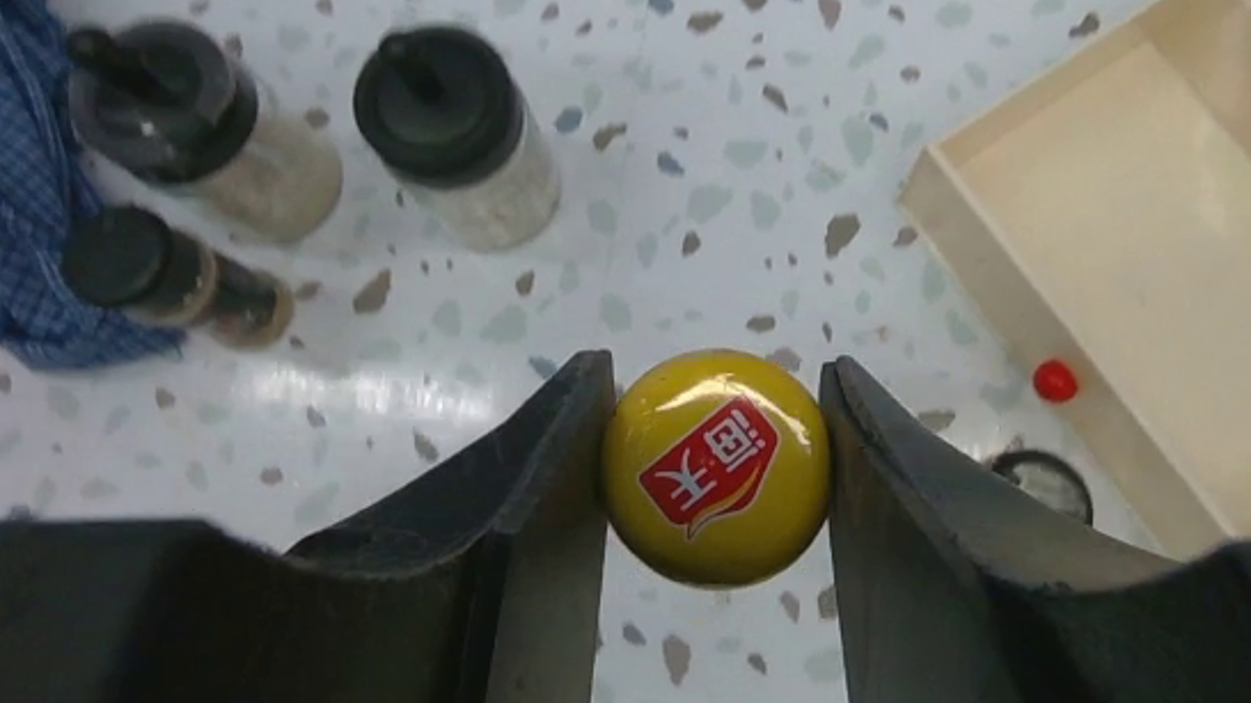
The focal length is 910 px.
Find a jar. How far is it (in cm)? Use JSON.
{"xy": [441, 108], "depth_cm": 34.1}
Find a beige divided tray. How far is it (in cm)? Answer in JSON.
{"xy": [1194, 216], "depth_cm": 44.6}
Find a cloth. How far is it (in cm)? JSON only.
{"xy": [33, 188], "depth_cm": 39.8}
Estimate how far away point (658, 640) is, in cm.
39.6
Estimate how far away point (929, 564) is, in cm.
7.1
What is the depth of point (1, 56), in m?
0.406
